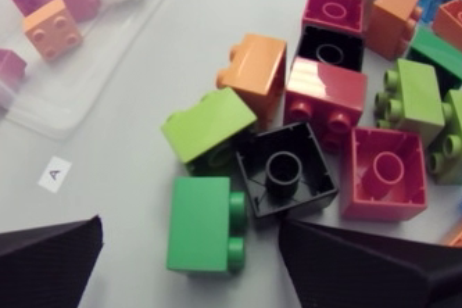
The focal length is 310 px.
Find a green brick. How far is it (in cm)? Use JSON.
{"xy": [207, 224], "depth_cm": 9.7}
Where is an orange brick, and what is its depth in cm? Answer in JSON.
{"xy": [394, 15], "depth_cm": 12.3}
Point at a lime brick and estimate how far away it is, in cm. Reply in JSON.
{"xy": [407, 103], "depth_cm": 10.0}
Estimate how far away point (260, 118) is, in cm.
12.9
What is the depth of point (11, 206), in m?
0.15
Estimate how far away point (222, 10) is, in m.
0.19
